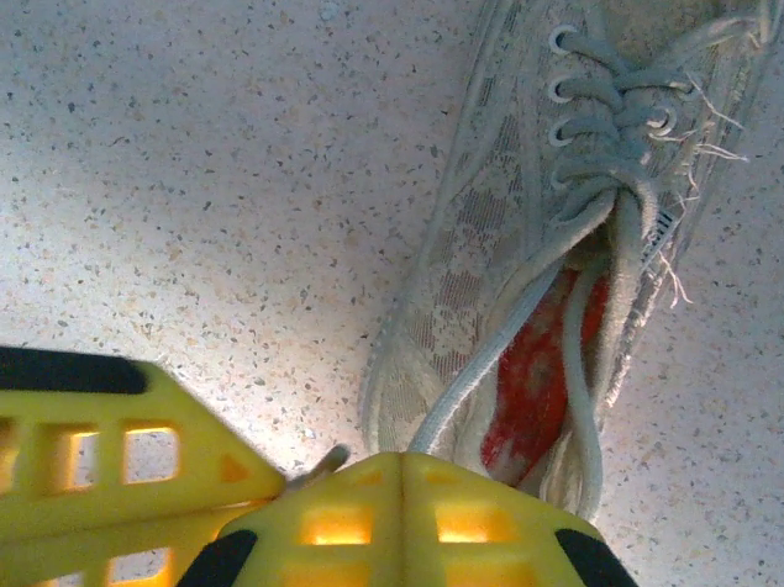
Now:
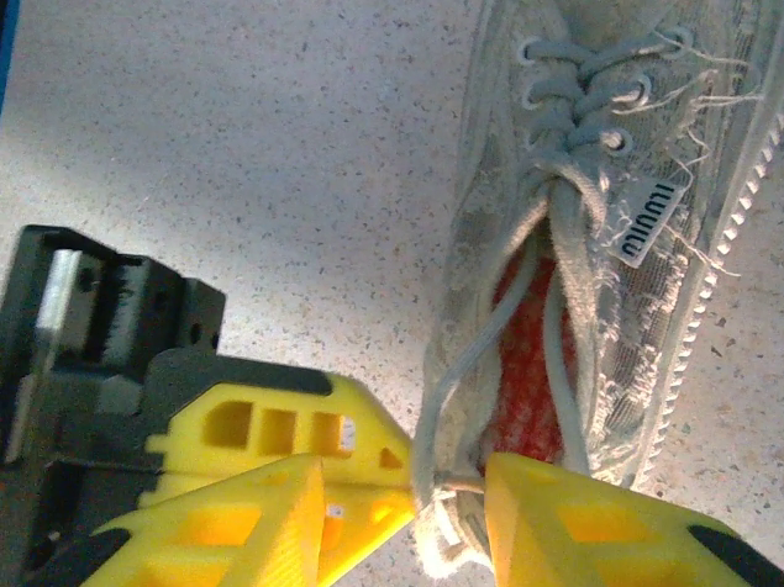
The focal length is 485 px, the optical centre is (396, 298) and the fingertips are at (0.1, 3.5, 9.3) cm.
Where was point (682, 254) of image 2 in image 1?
[661, 277]
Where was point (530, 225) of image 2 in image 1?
[592, 229]
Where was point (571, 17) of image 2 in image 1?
[605, 21]
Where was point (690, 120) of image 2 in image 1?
[690, 161]
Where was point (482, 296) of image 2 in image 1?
[509, 289]
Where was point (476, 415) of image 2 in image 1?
[479, 410]
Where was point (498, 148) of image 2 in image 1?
[515, 131]
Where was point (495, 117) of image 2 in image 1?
[518, 97]
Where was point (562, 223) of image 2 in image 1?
[631, 238]
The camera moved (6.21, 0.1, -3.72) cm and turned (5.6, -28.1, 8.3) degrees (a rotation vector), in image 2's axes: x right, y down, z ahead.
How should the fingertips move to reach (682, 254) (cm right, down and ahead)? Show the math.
Same point in image 1: (661, 277)
Lens distortion: small
With the camera's turn undone = (661, 277) rotated by (-5.6, 28.1, -8.3) degrees = (1124, 242)
Shift in x = 1124 − 682 = 442 px
Pixels from centre = 1124 − 396 = 728 px
Depth = (focal length × move right − pixels from centre × move ahead) / shift = (485 × 6.21 − 728 × (-3.72)) / 442 = (3011.85 − (-2708.16)) / 442 = 5720.01 / 442 = 12.9 cm
Right of the camera = (x − centre x) × depth / focal length = (682 − 396) × 12.9 / 485 = 7.6 cm
Down from the camera = (y − centre y) × depth / focal length = (254 − 298) × 12.9 / 485 = -1.2 cm
Offset = (right, down, depth) − fingertips = (7.6, -1.2, 12.9) − (0.1, 3.5, 9.3) = (7.5, -4.7, 3.6) cm
Between the fingers? no
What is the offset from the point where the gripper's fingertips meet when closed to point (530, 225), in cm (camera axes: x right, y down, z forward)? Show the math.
Same point in image 1: (592, 229)
Lens distortion: small
With the camera's turn undone = (592, 229) rotated by (-5.6, 28.1, -8.3) degrees = (951, 198)
Shift in x = 951 − 530 = 421 px
Pixels from centre = 951 − 396 = 555 px
Depth = (focal length × move right − pixels from centre × move ahead) / shift = (485 × 6.21 − 555 × (-3.72)) / 421 = (3011.85 − (-2064.6)) / 421 = 5076.45 / 421 = 12.1 cm
Right of the camera = (x − centre x) × depth / focal length = (530 − 396) × 12.1 / 485 = 3.3 cm
Down from the camera = (y − centre y) × depth / focal length = (225 − 298) × 12.1 / 485 = -1.8 cm
Offset = (right, down, depth) − fingertips = (3.3, -1.8, 12.1) − (0.1, 3.5, 9.3) = (3.2, -5.3, 2.8) cm
Between the fingers? no
